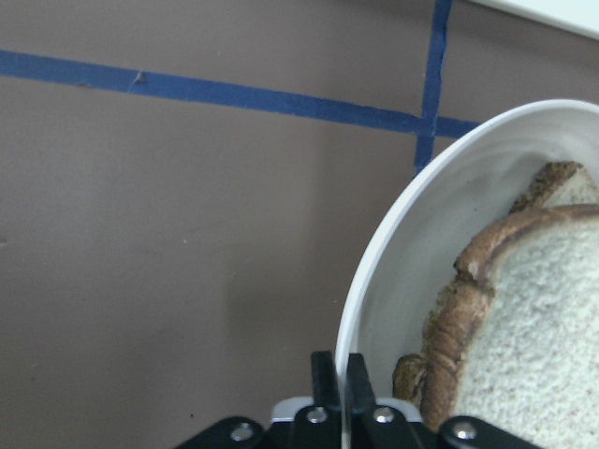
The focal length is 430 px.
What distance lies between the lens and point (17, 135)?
177 millimetres

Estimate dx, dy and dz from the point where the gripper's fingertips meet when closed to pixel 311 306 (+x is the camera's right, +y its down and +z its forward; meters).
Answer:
(-0.008, -0.017, 0.056)

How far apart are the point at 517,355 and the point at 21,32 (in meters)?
0.230

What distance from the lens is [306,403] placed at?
4.87 inches

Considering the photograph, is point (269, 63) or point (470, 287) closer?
point (470, 287)

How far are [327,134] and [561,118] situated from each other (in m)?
0.100

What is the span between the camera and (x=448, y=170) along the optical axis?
17.3cm

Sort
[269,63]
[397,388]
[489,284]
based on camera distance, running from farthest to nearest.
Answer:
1. [269,63]
2. [397,388]
3. [489,284]

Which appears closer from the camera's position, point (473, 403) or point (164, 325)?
point (473, 403)

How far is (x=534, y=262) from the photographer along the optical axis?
160 millimetres

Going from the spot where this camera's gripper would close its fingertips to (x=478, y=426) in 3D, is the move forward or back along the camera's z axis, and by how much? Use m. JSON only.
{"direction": "back", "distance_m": 0.055}

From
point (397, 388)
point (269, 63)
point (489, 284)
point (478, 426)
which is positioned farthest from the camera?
point (269, 63)

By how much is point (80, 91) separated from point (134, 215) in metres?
0.056

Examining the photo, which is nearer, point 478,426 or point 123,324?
point 478,426

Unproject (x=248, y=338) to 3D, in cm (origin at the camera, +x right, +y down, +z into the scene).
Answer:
(-2.6, 5.4, 21.1)

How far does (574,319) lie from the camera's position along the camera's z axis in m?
0.164

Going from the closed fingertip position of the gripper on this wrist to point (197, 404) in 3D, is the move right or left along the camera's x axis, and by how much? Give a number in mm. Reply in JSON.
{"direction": "left", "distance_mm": 63}

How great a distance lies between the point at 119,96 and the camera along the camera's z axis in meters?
0.184

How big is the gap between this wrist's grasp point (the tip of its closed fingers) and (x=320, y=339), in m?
0.060

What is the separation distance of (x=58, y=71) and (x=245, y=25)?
8.1 centimetres

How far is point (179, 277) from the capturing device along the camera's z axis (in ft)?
0.654

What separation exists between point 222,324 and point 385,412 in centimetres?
11.1

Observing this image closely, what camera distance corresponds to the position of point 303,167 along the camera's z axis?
20.8 centimetres

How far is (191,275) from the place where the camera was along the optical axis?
20.1cm

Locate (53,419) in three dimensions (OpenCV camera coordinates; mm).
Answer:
(-111, 86, 193)

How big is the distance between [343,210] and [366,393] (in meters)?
0.105

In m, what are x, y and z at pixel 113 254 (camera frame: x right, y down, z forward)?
(-0.083, 0.013, 0.191)
